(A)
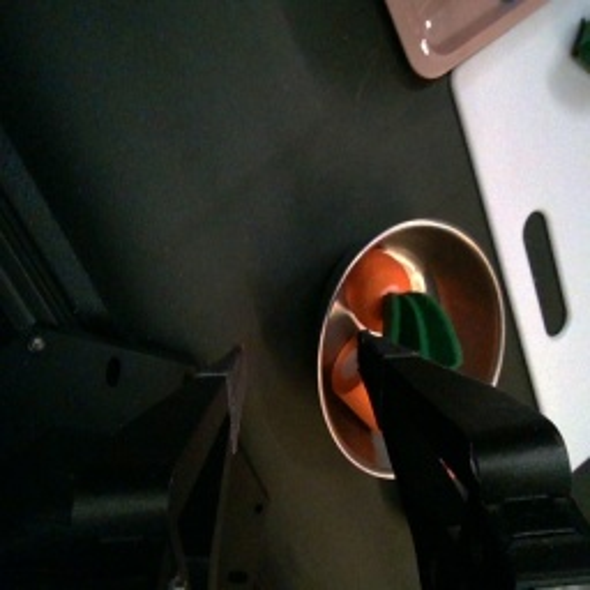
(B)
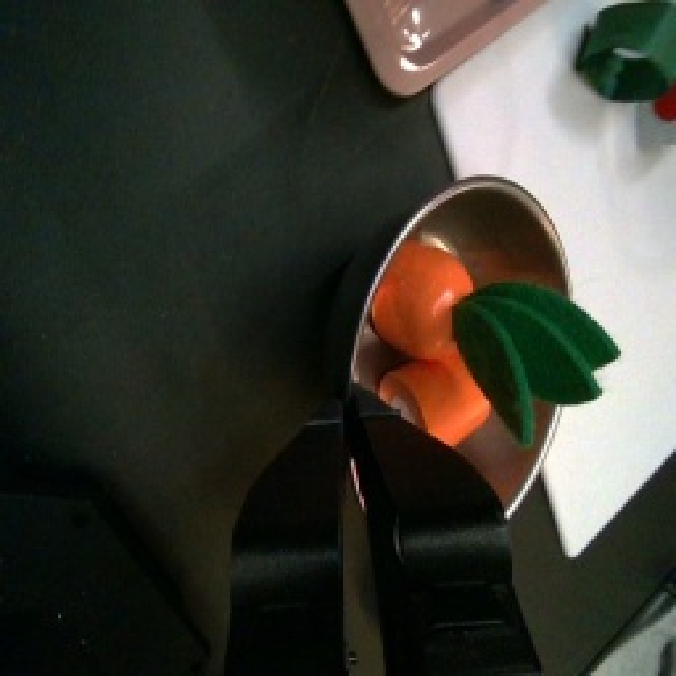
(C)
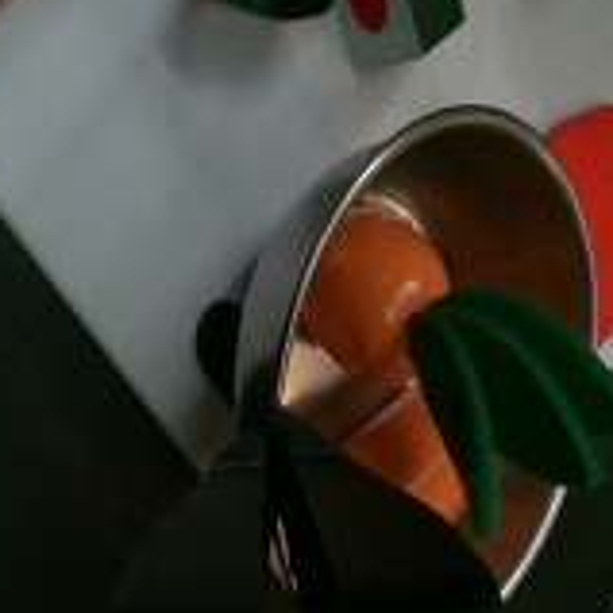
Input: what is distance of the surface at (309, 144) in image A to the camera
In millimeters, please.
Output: 227 mm
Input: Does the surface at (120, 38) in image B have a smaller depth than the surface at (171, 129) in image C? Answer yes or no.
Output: yes
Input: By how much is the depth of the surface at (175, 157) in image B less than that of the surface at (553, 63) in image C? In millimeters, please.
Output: 101 mm
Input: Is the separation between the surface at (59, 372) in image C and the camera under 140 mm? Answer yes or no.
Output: no
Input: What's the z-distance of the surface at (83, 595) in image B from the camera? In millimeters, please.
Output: 189 mm
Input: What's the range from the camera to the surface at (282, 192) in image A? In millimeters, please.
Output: 231 mm
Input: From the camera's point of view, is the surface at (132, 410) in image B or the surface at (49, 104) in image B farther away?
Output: the surface at (132, 410) in image B
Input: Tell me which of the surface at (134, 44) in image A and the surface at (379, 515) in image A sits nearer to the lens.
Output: the surface at (134, 44) in image A
